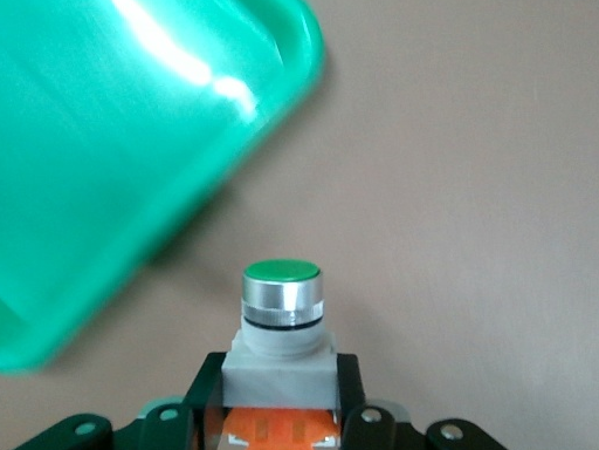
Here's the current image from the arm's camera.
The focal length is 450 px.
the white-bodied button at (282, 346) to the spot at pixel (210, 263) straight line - 4.9 in.
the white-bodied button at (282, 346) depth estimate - 5.5 in.
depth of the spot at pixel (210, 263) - 10.0 in.
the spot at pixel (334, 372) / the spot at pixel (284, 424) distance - 0.9 in.
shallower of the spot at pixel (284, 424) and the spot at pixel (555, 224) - The spot at pixel (284, 424).
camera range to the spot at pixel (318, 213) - 9.9 in.
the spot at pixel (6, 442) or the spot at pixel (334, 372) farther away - The spot at pixel (6, 442).
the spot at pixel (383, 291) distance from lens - 10.0 in.
